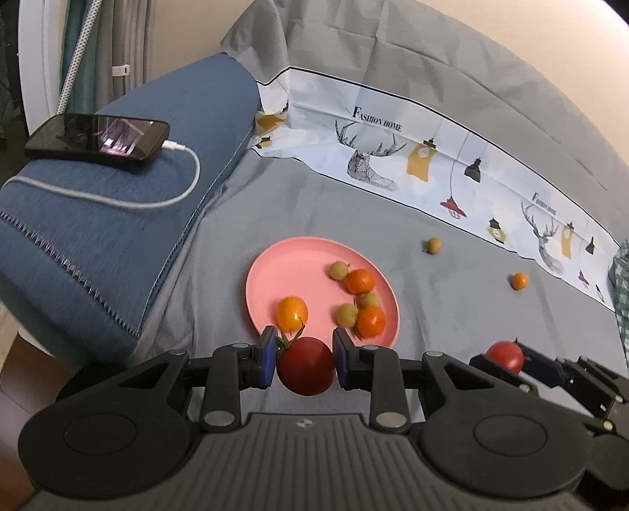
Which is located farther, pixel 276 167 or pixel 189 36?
pixel 189 36

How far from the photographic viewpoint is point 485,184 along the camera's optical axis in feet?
2.21

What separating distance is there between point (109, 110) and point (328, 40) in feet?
1.58

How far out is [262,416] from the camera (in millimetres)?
61

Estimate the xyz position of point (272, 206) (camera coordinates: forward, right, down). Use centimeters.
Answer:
(45.3, -5.4, -8.8)

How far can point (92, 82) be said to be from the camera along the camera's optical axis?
19.23 inches

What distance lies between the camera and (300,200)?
48.6 centimetres

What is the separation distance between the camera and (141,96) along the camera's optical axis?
0.998 feet

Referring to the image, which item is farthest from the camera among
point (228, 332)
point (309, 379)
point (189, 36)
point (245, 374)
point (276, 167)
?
point (189, 36)

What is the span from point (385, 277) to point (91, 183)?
1.300 feet

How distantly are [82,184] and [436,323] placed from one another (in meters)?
0.46

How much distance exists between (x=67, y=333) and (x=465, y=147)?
825 millimetres

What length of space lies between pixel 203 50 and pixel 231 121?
0.57 m

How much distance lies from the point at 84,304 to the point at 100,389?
0.15m

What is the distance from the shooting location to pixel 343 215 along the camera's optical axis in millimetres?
498

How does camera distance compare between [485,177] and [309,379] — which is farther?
[485,177]

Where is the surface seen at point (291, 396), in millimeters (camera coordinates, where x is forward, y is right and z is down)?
(282, -16, 139)

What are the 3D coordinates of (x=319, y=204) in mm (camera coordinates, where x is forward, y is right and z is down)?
(496, 20, -100)

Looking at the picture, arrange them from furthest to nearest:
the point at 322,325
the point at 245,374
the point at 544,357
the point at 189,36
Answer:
1. the point at 189,36
2. the point at 322,325
3. the point at 544,357
4. the point at 245,374

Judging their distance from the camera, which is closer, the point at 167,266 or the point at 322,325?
the point at 167,266

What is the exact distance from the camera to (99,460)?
0.121 feet

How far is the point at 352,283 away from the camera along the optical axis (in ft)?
1.24

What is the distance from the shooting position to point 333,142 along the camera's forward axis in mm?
638
